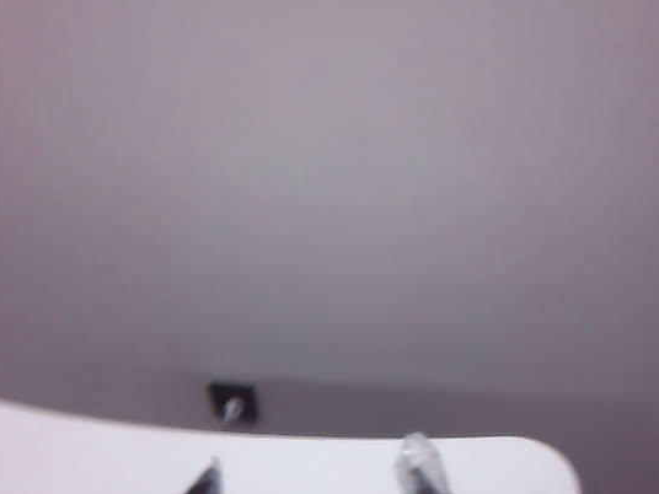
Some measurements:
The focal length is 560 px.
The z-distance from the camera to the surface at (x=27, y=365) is 114.6 centimetres.
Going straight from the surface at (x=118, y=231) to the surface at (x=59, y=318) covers 26.5 centimetres.
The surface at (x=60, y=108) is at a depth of 81.7 centimetres.
